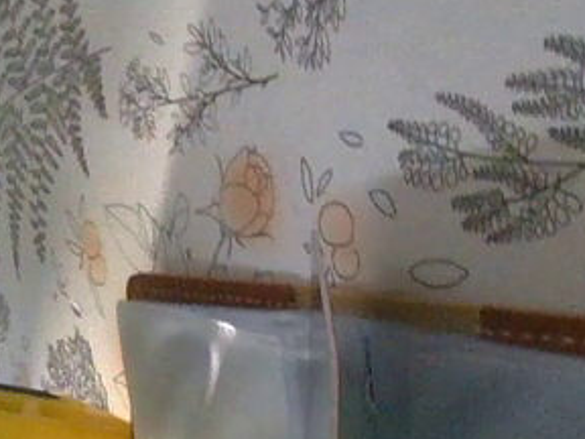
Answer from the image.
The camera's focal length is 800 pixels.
From the lens, the dark credit card at [330, 405] is about 130 millimeters away.
Of pixel [51, 332] and pixel [474, 135], the camera is closer to pixel [474, 135].
Of pixel [581, 135] and pixel [206, 279], nearest the camera position is pixel [581, 135].
Pixel [277, 437] lies at roughly 143 millimeters from the camera.
The estimated depth of pixel [271, 171] from the camera is 147 millimeters.
